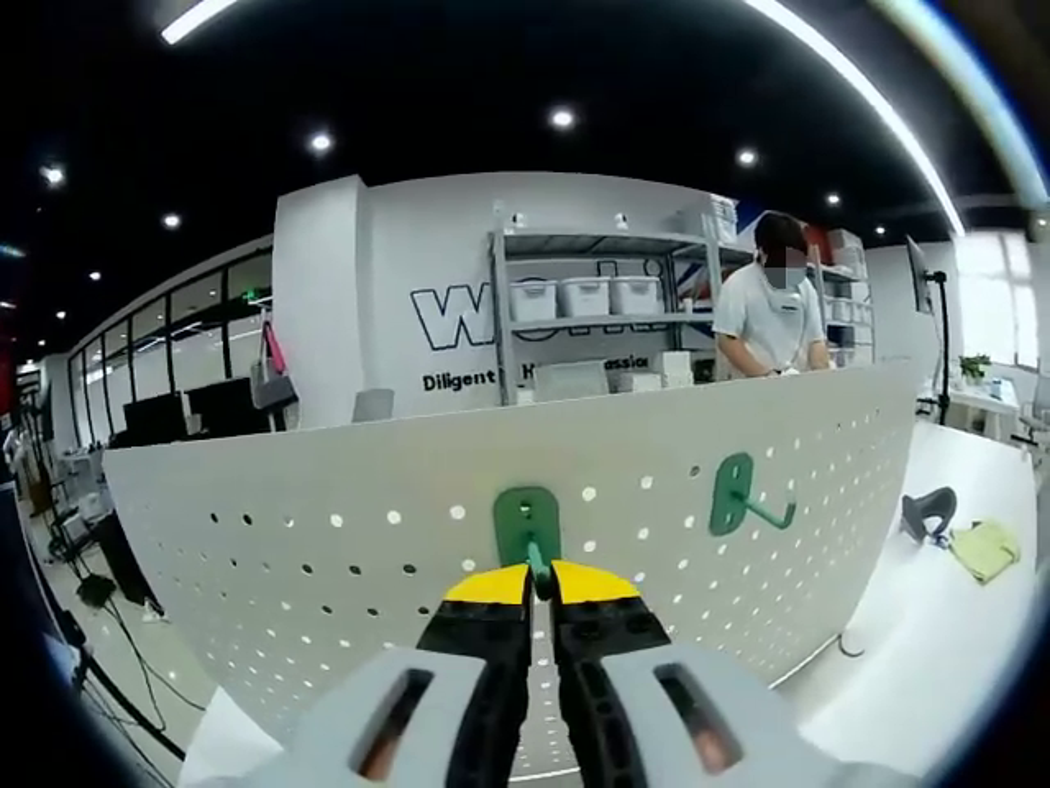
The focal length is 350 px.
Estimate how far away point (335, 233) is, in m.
1.936
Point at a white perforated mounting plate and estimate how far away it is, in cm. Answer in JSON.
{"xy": [328, 575], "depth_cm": 12.2}
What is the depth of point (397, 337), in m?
2.383
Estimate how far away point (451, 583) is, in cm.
13.2
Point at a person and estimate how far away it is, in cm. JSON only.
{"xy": [773, 312], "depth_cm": 113.0}
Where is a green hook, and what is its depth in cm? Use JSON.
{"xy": [525, 524], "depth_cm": 12.9}
